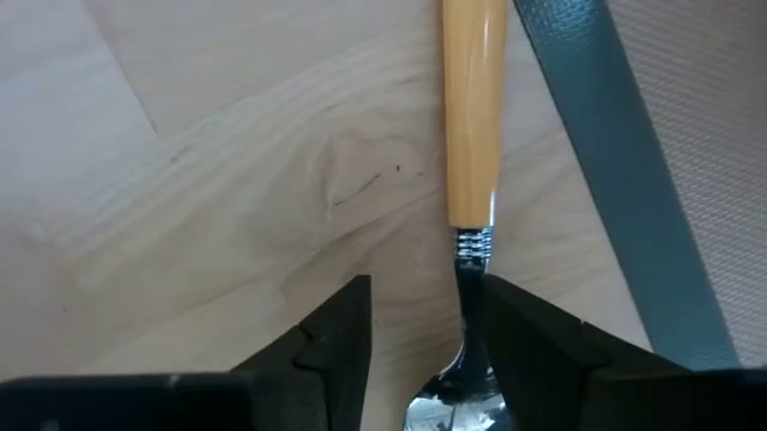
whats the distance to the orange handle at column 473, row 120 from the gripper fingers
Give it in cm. 4.7 centimeters
